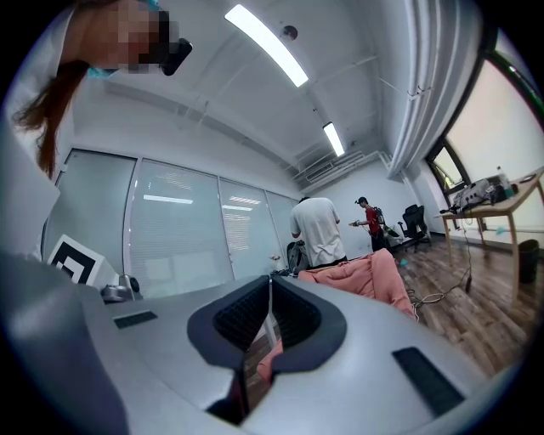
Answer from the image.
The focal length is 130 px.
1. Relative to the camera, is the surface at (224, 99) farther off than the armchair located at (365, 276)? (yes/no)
yes
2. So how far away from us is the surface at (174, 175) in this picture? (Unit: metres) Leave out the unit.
1.38
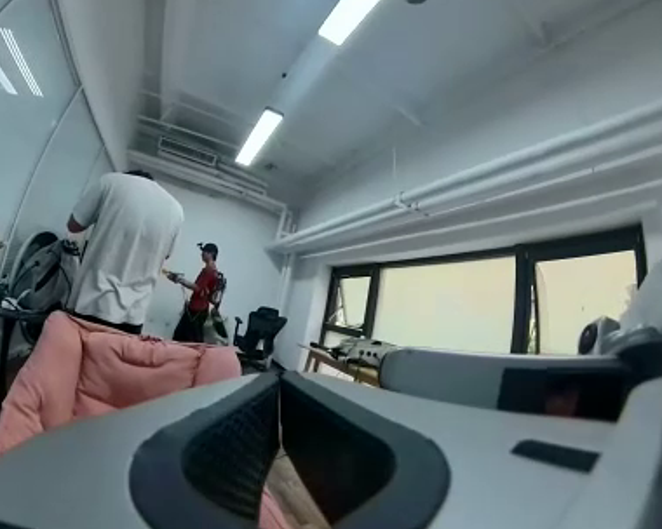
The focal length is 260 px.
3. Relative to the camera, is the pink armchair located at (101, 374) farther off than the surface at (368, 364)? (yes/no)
no
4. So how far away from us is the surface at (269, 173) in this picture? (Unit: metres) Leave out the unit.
3.96
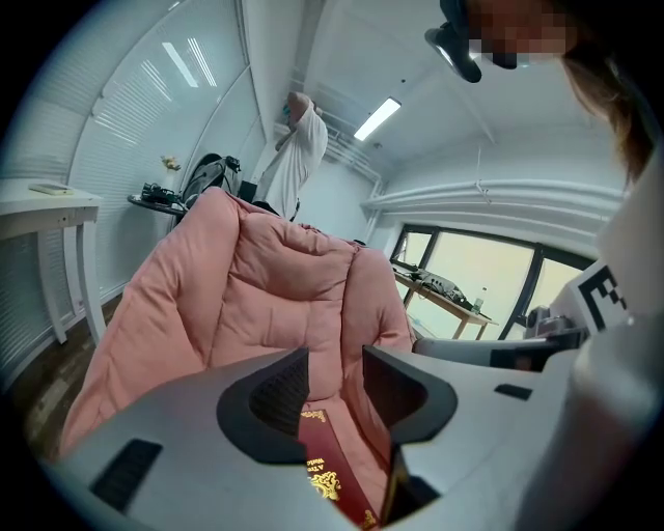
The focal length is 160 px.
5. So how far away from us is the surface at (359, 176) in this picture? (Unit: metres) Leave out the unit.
3.56
